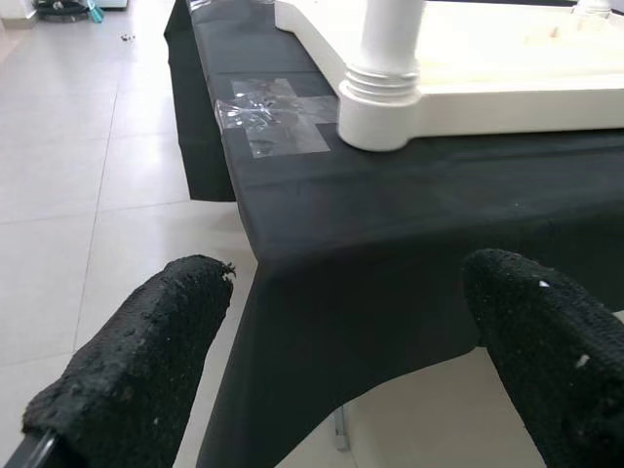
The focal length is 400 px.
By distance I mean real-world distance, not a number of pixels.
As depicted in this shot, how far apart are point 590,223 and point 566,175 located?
46 mm

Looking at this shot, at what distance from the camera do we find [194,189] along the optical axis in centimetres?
116.9

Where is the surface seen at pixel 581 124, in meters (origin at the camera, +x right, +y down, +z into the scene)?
(0.232, -0.101, 0.333)

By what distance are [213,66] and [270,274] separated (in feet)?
0.94

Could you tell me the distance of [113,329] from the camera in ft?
0.21

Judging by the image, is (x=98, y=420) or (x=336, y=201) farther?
(x=336, y=201)

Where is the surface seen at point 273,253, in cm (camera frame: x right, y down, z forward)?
(-1.8, 0.7, 19.4)

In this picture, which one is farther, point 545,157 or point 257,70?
point 257,70

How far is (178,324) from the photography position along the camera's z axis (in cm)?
7.3

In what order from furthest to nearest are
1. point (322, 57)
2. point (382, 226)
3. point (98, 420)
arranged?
point (322, 57) → point (382, 226) → point (98, 420)

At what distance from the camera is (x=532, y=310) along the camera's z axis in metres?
0.07

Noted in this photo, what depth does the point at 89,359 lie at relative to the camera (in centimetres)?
6.1

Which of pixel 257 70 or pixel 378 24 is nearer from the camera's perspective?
pixel 378 24

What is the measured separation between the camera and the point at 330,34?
0.38 m

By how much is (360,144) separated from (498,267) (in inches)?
7.82

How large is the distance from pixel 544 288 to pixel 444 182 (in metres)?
0.19

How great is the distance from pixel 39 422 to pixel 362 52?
26.1 cm

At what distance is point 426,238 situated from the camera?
0.21 metres

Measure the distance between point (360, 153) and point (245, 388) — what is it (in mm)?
166

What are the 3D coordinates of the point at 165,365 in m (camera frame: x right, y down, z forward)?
(-0.025, 0.021, 0.067)

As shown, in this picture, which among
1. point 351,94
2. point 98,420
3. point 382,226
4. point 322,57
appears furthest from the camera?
point 322,57

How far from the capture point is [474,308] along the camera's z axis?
0.320 feet

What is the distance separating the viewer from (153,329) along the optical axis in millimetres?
66
